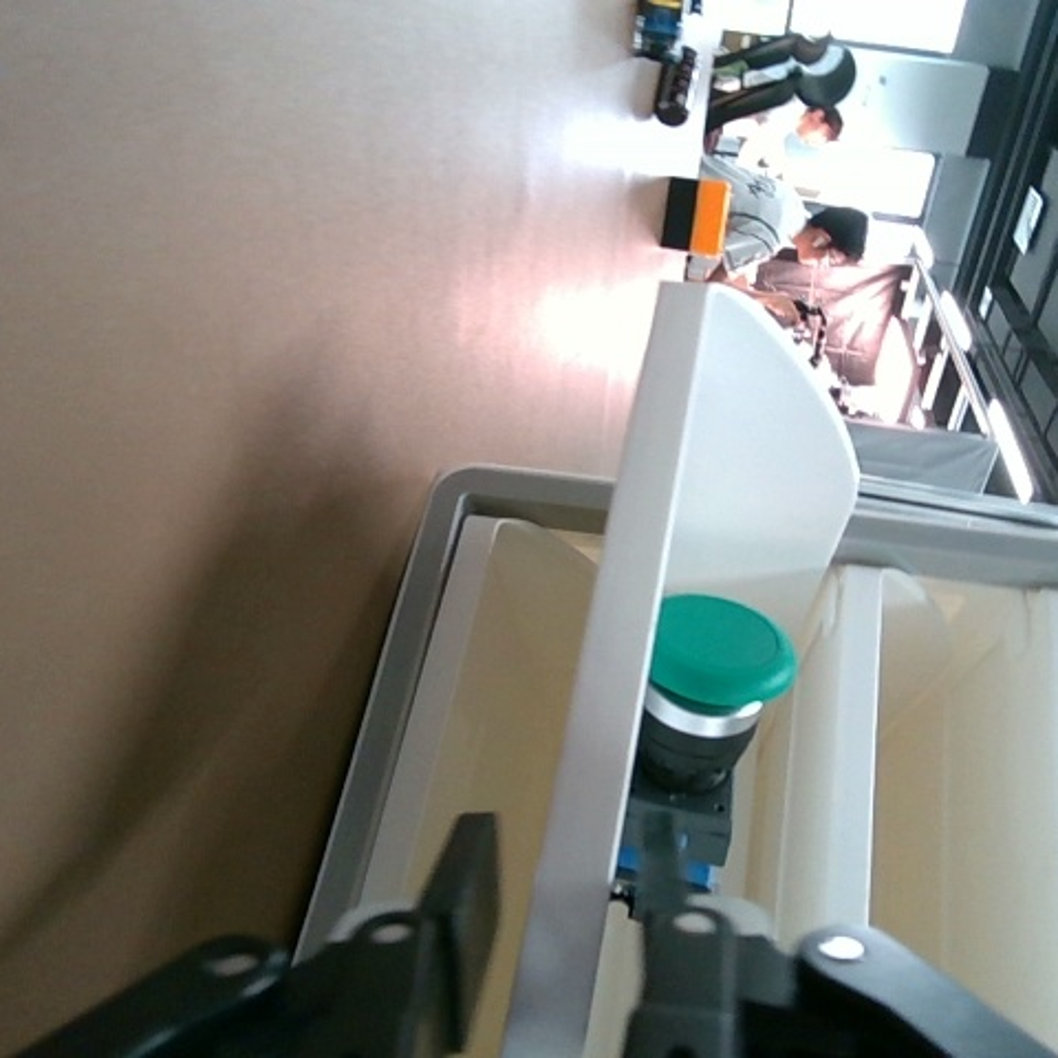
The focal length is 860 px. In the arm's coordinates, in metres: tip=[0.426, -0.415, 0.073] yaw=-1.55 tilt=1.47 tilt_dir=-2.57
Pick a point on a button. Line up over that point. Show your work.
Button: at (715, 662)
Where the gripper would land: (178, 789)
Error right in the image ≈ 0.044 m
Error up in the image ≈ 0.001 m
Image right, in the arm's axes = (cos(yaw), sin(yaw)) = (cos(-1.55), sin(-1.55)) = (0.021, -1.000)
Image up, in the arm's axes = (-sin(yaw), cos(yaw)) = (1.000, 0.021)
Move = error right × image right + error up × image up = 0.044 × (0.021, -1.000) + 0.001 × (1.000, 0.021) = (0.002, -0.044) m
Target = tip + move = (0.426, -0.415) + (0.002, -0.044) = (0.428, -0.459) m
Length of the move = √(0.002² + (-0.044)²) = 0.044 m
Lined up already (within 0.02 m)? 0.044 ≥ 0.02, so no
